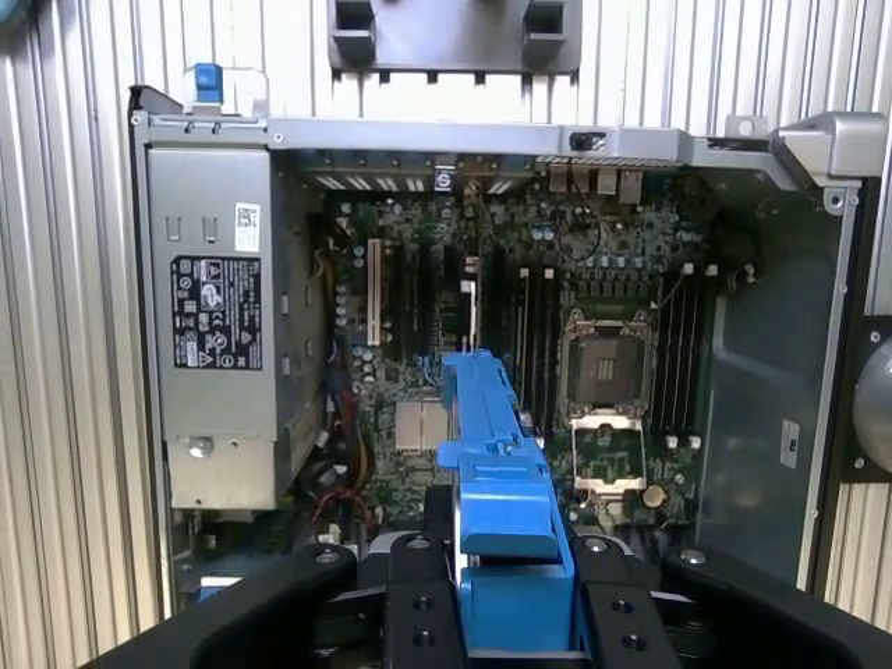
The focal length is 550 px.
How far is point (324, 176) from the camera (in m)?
0.370
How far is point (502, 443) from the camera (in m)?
0.145
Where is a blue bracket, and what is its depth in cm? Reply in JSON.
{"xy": [516, 593], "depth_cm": 10.6}
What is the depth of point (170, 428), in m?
0.324
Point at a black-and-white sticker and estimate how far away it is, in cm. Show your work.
Location: (218, 326)
Edge pixels: (216, 258), (216, 368)
Apparent size = 368 - 258 = 110 px
Actual size: about 6.3 cm
Distance = focal length * actual size / apparent size = 550 * 6.3 / 110 = 31.5 cm
